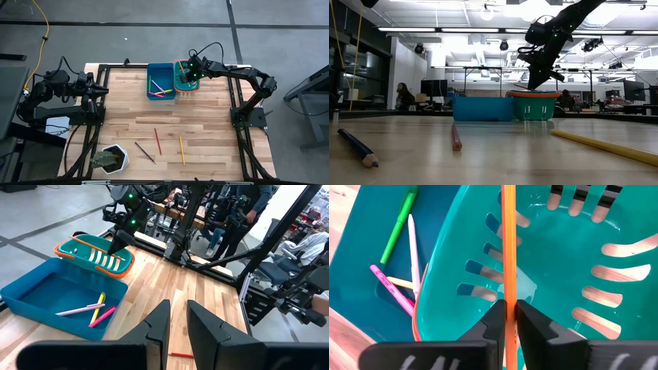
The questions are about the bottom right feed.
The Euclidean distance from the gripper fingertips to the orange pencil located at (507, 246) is 1.5 in.
